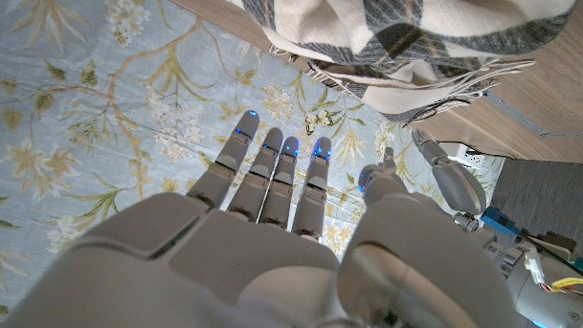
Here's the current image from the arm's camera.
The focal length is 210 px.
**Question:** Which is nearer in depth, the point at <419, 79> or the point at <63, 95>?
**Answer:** The point at <419, 79>.

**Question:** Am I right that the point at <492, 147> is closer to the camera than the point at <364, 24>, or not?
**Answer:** No.

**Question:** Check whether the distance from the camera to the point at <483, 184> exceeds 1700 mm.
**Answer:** No.

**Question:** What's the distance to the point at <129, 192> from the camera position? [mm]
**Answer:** 451 mm.

